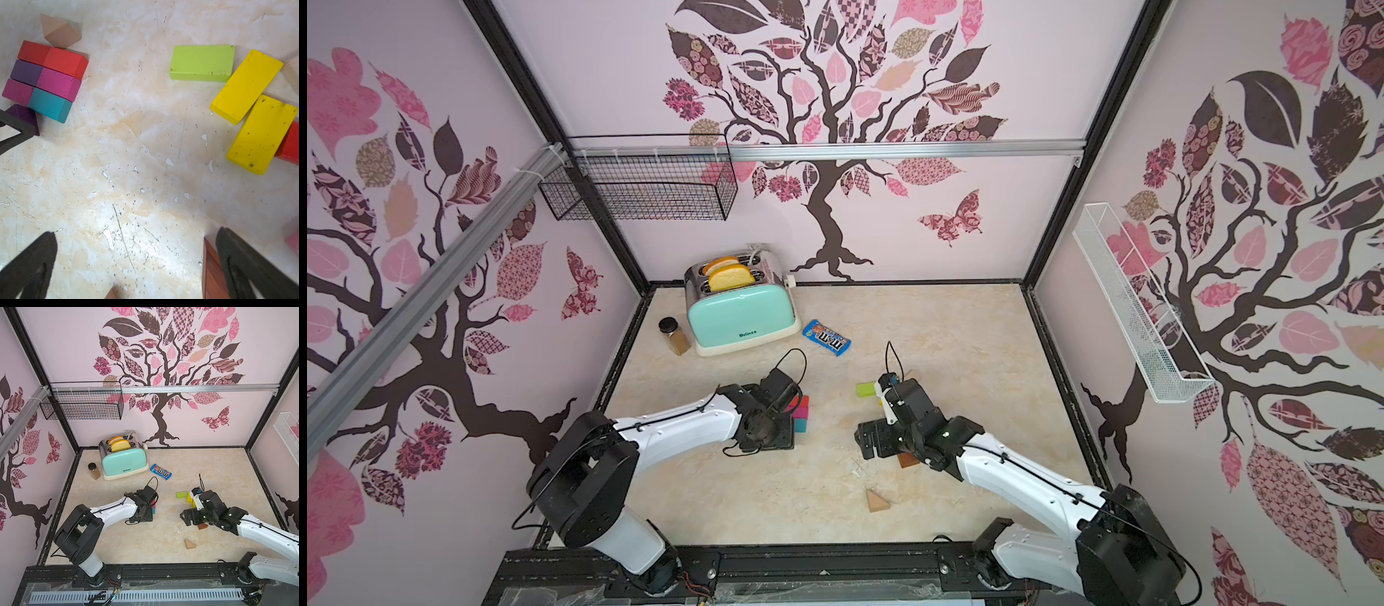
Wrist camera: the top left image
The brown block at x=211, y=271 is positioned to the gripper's right.
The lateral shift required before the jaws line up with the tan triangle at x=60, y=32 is 11 cm to the left.
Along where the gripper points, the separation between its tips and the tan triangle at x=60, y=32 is 20 cm.
